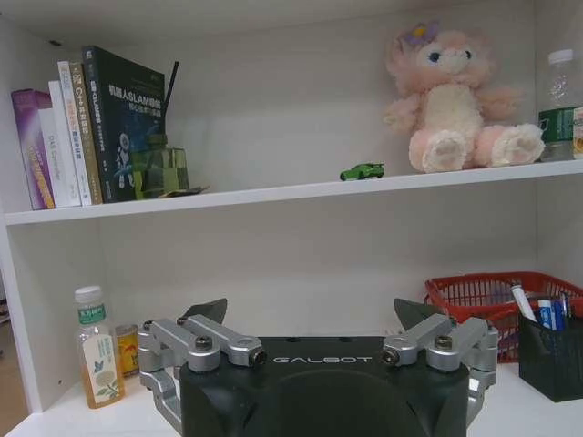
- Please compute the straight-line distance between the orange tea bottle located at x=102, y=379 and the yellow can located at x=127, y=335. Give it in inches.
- About 3.9 inches.
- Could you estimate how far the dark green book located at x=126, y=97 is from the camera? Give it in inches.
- Close to 25.5 inches.
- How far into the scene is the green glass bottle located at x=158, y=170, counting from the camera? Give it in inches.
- Depth: 26.0 inches.
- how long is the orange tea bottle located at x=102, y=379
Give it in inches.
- That's around 8.1 inches.
